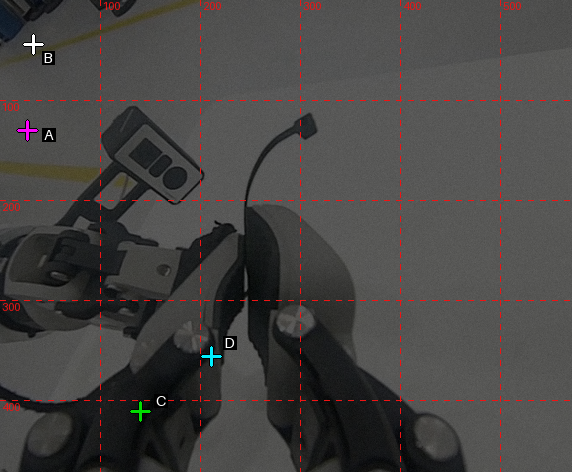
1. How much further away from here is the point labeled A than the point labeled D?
Approx. 280.9 cm
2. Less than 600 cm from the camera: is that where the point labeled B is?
Yes
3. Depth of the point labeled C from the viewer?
Approx. 7.0 cm
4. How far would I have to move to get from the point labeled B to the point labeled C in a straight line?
Approx. 526.2 cm
